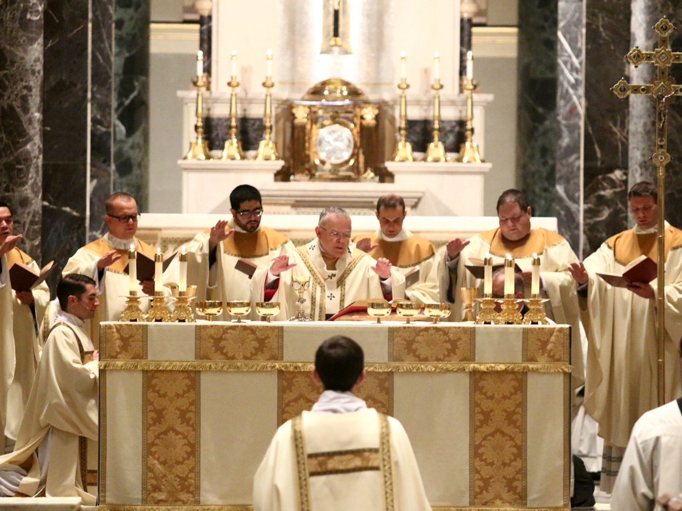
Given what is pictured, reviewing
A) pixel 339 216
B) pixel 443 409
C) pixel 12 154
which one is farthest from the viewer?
pixel 12 154

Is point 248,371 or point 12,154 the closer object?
point 248,371

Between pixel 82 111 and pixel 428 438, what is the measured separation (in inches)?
338

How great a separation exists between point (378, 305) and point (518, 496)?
48.5 inches

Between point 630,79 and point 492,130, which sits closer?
point 630,79

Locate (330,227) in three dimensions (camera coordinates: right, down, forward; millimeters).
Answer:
(-60, -162, 12281)

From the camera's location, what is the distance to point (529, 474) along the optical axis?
393 inches

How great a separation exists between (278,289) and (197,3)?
12.1 meters

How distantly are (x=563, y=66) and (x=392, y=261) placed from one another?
23.5 feet

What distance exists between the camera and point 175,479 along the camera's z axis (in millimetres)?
9982

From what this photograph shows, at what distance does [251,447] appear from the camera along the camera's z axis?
32.9ft

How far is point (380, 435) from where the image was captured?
7.41 m

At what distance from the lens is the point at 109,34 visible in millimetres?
20307

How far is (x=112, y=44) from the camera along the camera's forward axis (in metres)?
20.4

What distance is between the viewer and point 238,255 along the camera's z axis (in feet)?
46.9

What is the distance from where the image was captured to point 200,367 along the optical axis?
10.1m

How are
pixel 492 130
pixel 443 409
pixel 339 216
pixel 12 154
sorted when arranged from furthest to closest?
pixel 492 130, pixel 12 154, pixel 339 216, pixel 443 409

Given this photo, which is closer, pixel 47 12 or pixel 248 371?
pixel 248 371

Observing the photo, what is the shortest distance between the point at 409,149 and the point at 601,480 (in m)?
6.72

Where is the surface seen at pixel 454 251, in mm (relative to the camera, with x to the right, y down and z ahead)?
(704, -24, 13377)

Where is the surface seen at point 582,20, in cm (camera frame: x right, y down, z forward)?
(225, -219, 2010)

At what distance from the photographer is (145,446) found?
393 inches

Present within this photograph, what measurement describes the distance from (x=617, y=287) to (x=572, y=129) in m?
7.43
